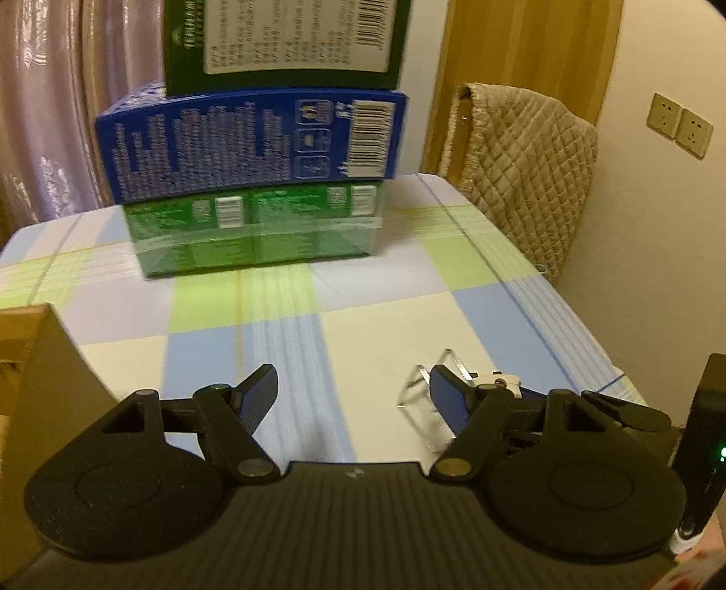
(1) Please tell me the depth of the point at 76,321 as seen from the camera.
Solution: Approx. 268 mm
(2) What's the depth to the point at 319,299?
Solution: Approx. 332 mm
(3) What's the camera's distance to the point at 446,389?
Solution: Approx. 123 mm
